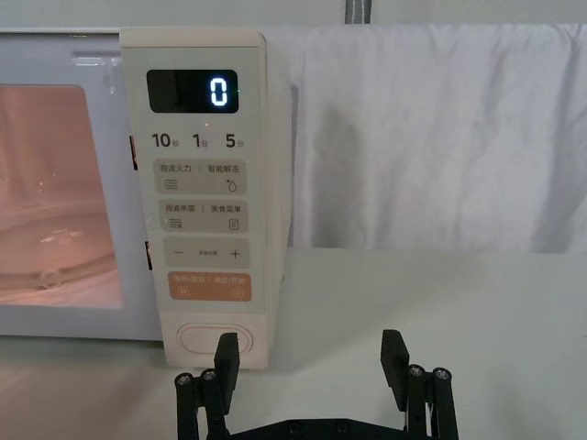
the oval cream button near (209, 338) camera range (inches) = 10.8
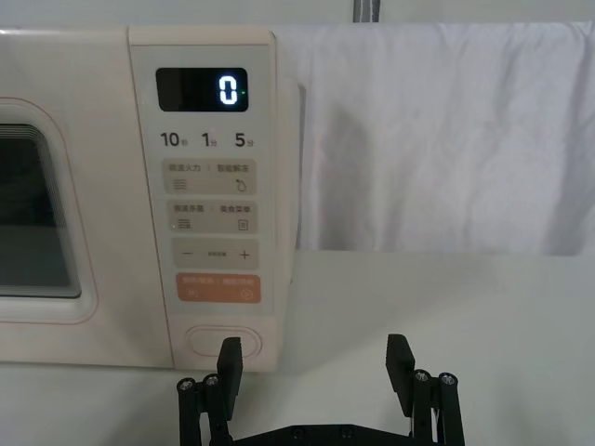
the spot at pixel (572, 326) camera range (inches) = 14.4
